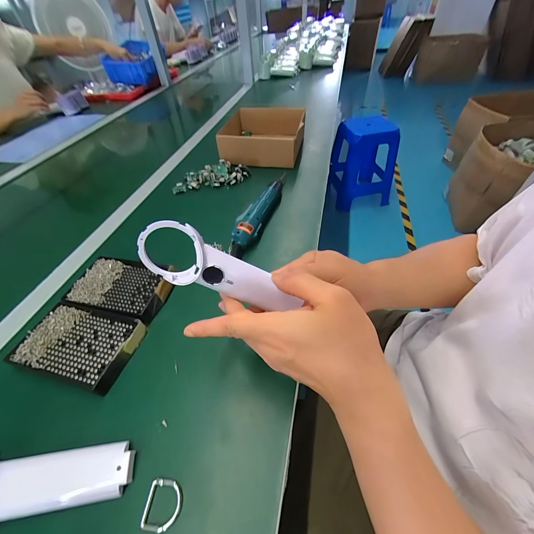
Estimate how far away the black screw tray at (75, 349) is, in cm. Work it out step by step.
Edge pixels: (6, 360), (146, 327)
Actual span parallel to the image plane: about 18.1 cm
Span in the image = sqrt((146 - 6)^2 + (360 - 327)^2) = 144 px
Focal length: about 250 px
Depth = focal length * actual span / span in the image = 250 * 18.1 / 144 = 31.4 cm
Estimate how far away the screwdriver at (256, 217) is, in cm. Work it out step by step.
Edge pixels: (284, 175), (237, 258)
Actual span parallel to the image plane: about 17.8 cm
Span in the image = sqrt((284 - 237)^2 + (258 - 175)^2) = 95 px
Depth = focal length * actual span / span in the image = 250 * 17.8 / 95 = 46.8 cm
